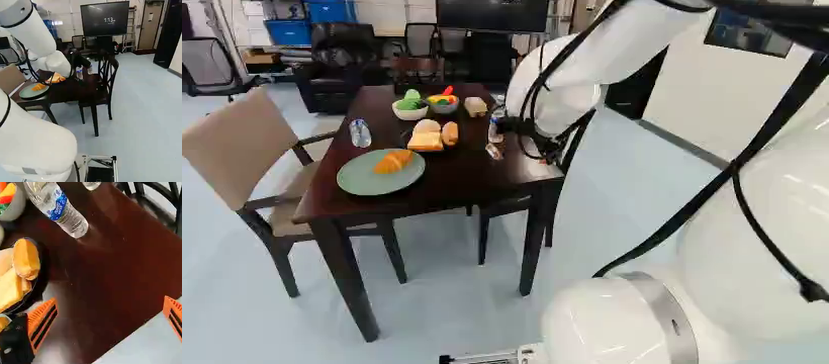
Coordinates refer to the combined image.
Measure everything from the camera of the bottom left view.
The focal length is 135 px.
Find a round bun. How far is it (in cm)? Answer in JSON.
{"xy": [1, 262], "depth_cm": 43.9}
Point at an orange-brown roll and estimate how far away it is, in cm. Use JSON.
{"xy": [27, 258], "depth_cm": 38.1}
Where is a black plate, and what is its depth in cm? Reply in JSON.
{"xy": [41, 276], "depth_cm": 41.4}
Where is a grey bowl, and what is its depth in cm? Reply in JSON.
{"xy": [14, 210], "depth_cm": 52.5}
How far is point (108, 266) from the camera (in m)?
0.325
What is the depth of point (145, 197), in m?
0.755
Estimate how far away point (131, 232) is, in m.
0.326
